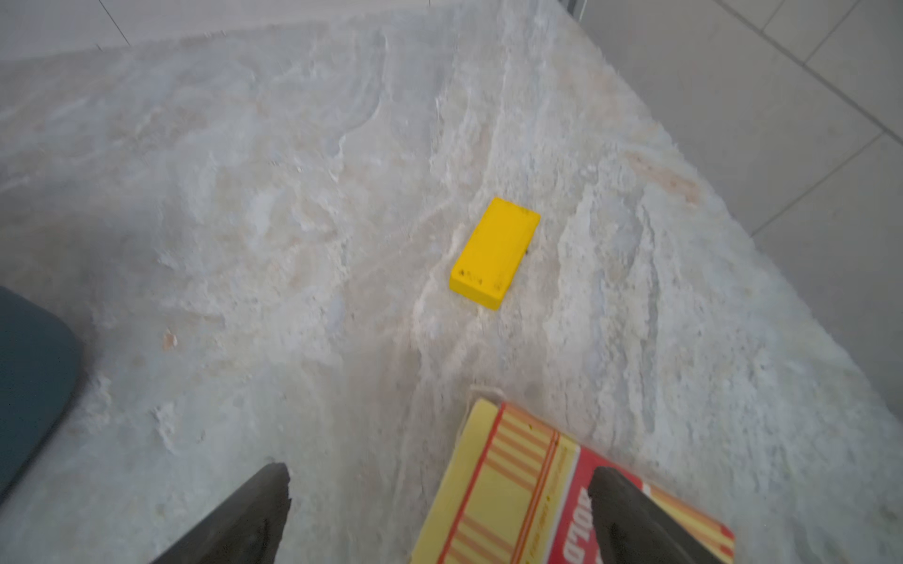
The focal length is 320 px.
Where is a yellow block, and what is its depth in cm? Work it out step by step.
Pixel: (494, 251)
Opposite edges: (470, 299), (516, 205)
Apparent size = √((516 - 470)² + (299 - 205)²) = 105 px
True size ≈ 6.2 cm
Distance from the camera = focal length × true size / apparent size = 320 × 6.2 / 105 = 18.9 cm
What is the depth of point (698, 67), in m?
0.234
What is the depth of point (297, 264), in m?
0.192
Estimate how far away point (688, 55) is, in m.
0.239
